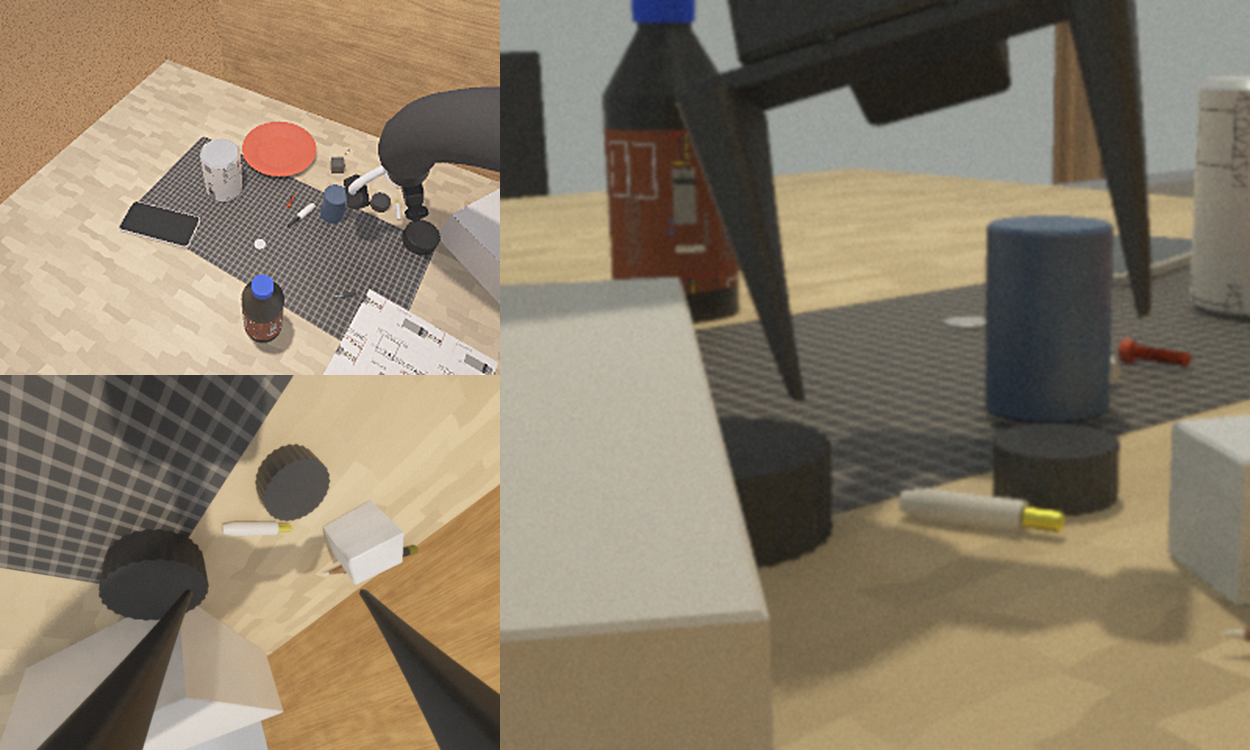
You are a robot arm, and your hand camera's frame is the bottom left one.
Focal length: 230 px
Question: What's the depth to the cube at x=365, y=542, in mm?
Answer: It's 150 millimetres away.

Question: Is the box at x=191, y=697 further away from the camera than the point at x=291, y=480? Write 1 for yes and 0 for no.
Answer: 1

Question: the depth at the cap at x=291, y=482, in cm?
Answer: Looks like 11.7 centimetres.

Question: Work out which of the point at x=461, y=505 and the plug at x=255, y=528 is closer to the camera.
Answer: The plug at x=255, y=528 is closer.

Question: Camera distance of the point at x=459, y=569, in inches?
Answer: 16.1 inches, roughly.

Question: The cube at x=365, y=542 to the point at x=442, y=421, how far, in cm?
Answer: Straight line: 7.8 centimetres.

